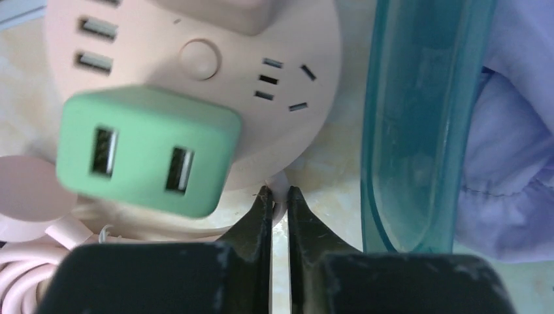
Query: Which is closer: the spot at (189, 141), the spot at (103, 204)?
Options: the spot at (103, 204) | the spot at (189, 141)
Result: the spot at (189, 141)
Query: I need to know: is the spot at (270, 139) over 0.2 m from the camera?
Options: No | Yes
Result: No
Query: the depth at the spot at (216, 278)?
Options: 0.03 m | 0.02 m
Result: 0.03 m
Query: Depth to the spot at (53, 253), please.
Options: 0.04 m | 0.26 m | 0.14 m | 0.07 m
Result: 0.14 m
Query: Depth check: which is nearer the camera, the spot at (15, 49) or the spot at (150, 78)?
Options: the spot at (15, 49) | the spot at (150, 78)
Result: the spot at (150, 78)
Query: Let me check the distance from the spot at (189, 141) to the spot at (53, 253).
Options: 0.12 m | 0.20 m | 0.36 m
Result: 0.12 m
Query: Length of the straight line joining the spot at (103, 204) and the spot at (270, 139)?
Options: 0.15 m | 0.24 m | 0.06 m | 0.10 m
Result: 0.10 m
